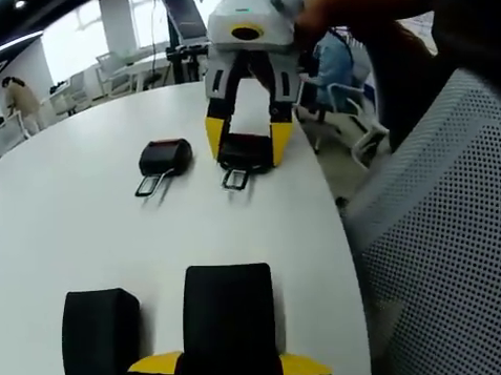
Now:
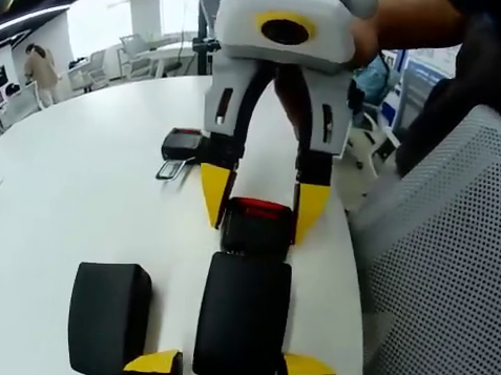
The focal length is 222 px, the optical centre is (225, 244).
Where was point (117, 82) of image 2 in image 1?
[99, 101]
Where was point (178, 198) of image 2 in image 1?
[159, 211]
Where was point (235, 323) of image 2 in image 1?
[223, 337]
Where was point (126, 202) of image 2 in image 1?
[109, 223]
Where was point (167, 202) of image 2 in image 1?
[148, 218]
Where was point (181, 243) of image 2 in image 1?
[165, 258]
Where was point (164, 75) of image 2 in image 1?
[145, 88]
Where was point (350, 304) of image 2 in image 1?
[350, 300]
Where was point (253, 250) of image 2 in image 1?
moved
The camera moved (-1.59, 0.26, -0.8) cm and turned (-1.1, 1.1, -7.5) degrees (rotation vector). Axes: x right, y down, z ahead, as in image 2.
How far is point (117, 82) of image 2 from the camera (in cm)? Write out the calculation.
Match in image 1: (99, 101)
Lens distortion: too large to triangulate
Depth by eye: about 243.1 cm
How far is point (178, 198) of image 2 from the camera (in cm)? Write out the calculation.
Match in image 1: (159, 211)
Lens distortion: small
Without the rotation = (159, 211) rotated by (1.1, -1.1, 7.5) degrees = (159, 198)
Disparity in x = 159 - 178 = -19 px
Pixels from centre = 159 - 225 = -66 px
Depth = (focal length * move right - pixels from centre * move ahead) / disparity = (222 * (-1.59) - (-66) * (-0.8)) / (-19) = (-352.98 - 52.8) / (-19) = -405.78 / (-19) = 21.4 cm
